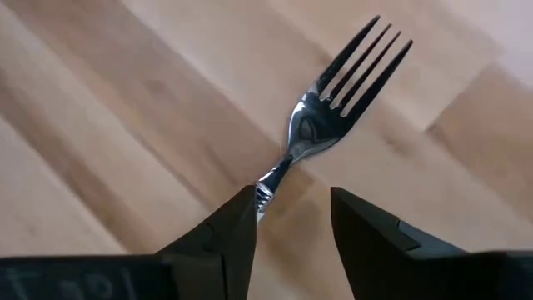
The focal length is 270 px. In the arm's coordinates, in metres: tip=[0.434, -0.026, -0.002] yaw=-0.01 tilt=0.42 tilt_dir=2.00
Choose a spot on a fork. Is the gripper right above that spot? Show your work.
Fork: at (319, 126)
Spot straight below the gripper: (298, 194)
Offset right in the image ~ 0.009 m
Offset up in the image ~ 0.028 m
Image right, in the arm's axes = (cos(yaw), sin(yaw)) = (cos(-0.01), sin(-0.01)) = (1.000, -0.010)
Image up, in the arm's axes = (-sin(yaw), cos(yaw)) = (0.010, 1.000)
Move = offset right * image right + offset up * image up = 0.009 * (1.000, -0.010) + 0.028 * (0.010, 1.000) = (0.009, 0.028) m
New position = tip + move = (0.434, -0.026) + (0.009, 0.028) = (0.443, 0.002) m
Length of the move = sqrt(0.009**2 + 0.028**2) = 0.029 m
Lined up (within 0.02 m)? 0.029 >= 0.02, so no
